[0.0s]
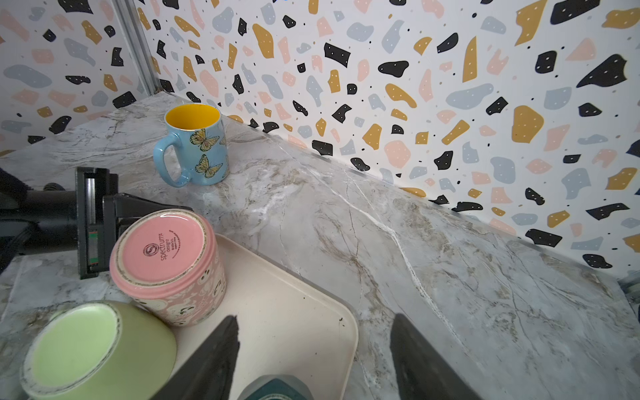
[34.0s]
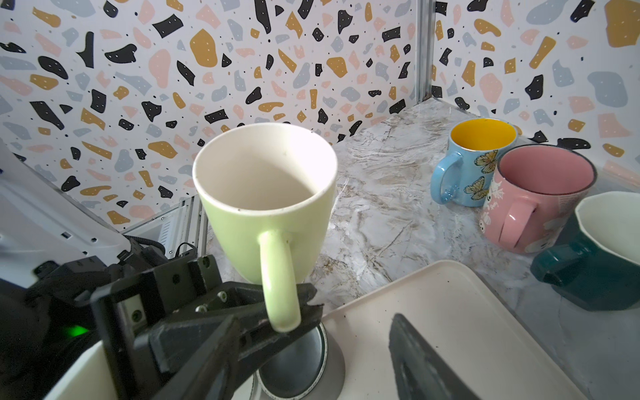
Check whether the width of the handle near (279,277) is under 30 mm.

yes

